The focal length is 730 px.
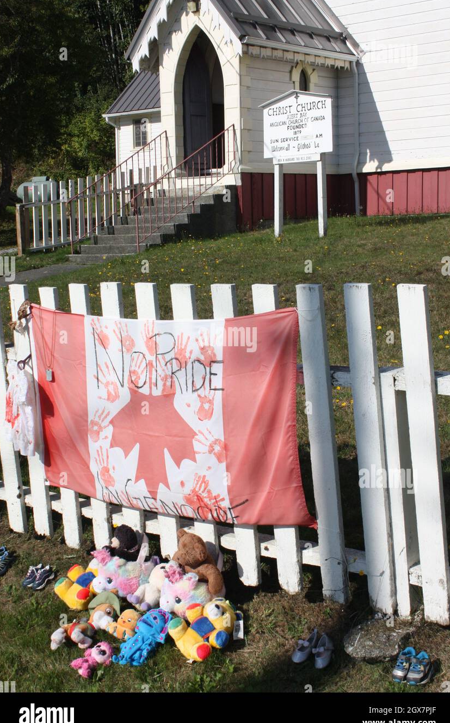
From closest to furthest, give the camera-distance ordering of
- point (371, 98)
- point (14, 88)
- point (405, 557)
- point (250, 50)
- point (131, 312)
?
1. point (405, 557)
2. point (131, 312)
3. point (250, 50)
4. point (371, 98)
5. point (14, 88)

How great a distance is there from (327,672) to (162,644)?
2.43ft

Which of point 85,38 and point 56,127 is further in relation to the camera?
point 85,38

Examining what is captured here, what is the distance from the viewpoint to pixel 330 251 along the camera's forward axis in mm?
10053

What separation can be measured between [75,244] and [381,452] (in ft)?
40.7

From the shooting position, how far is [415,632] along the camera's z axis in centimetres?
306

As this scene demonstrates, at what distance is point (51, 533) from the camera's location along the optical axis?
431cm

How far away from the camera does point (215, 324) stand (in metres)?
3.32

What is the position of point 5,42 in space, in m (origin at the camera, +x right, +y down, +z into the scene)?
(-7.76, -11.28, 26.02)

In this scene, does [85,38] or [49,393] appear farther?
[85,38]

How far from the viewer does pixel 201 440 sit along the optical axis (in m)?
3.47

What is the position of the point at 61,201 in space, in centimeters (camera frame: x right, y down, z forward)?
(-337, -329, 1511)

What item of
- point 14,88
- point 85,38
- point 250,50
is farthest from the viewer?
point 85,38

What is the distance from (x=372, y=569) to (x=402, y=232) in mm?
8831

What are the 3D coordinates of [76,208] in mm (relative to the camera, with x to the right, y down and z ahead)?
(-3171, -3281, 15729)

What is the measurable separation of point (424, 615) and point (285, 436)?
3.15 ft

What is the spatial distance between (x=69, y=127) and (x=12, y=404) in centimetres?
3373

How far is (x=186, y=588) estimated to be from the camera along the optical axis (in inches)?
131

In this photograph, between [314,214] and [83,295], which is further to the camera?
[314,214]

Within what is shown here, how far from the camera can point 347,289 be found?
3.01 metres

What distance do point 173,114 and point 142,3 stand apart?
34.0 metres

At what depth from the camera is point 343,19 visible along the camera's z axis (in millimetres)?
16446

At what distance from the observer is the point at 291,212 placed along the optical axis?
15.7m
